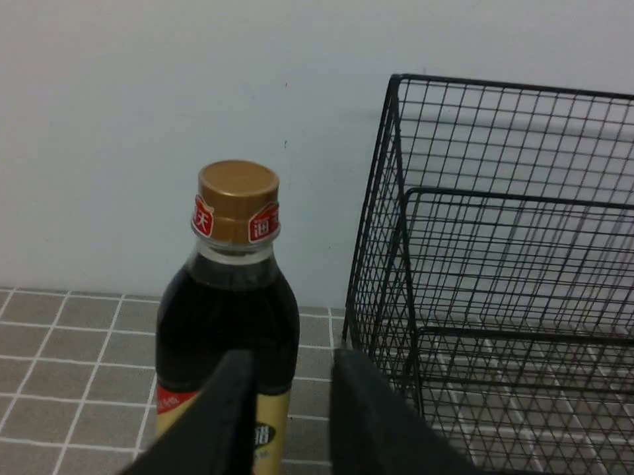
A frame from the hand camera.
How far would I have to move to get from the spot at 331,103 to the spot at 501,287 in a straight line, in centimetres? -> Approx. 24.2 centimeters
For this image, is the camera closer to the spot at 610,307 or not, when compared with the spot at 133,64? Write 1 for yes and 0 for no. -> 0
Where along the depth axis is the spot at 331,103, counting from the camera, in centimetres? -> Approx. 46.5 centimeters
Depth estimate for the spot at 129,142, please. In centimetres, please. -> Approx. 46.6 centimeters
